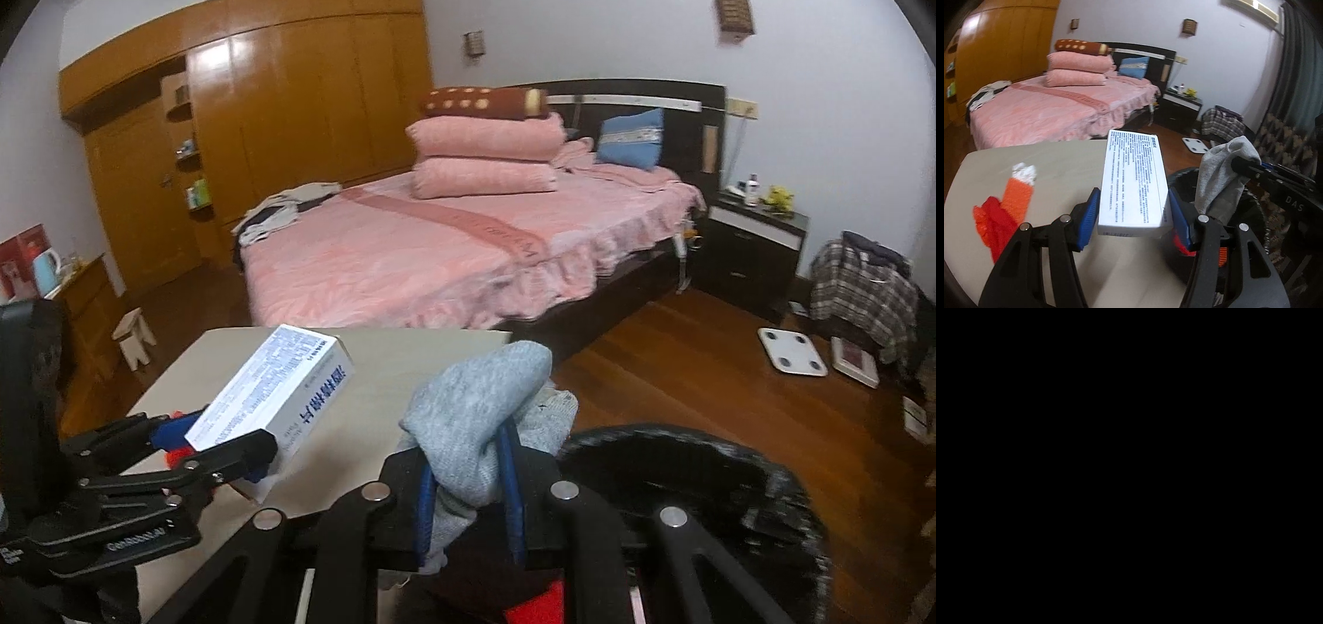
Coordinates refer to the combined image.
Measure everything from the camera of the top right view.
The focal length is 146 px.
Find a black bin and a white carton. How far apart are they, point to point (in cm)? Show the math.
Black bin: pixel (1181, 175), depth ≈ 36.9 cm
White carton: pixel (1133, 182), depth ≈ 11.2 cm
Gap across the image ≈ 12.7 cm
Depth gap = 36.9 - 11.2 = 25.7 cm
Total distance = sqrt(gap across the image^2 + depth gap^2) = sqrt(12.7^2 + 25.7^2) = 28.7 cm
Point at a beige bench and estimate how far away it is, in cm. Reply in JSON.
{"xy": [1058, 161], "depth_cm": 34.4}
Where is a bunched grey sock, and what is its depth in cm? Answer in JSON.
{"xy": [1221, 180], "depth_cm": 14.0}
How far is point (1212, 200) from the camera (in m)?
0.146
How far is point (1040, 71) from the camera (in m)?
2.441
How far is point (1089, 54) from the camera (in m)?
1.056
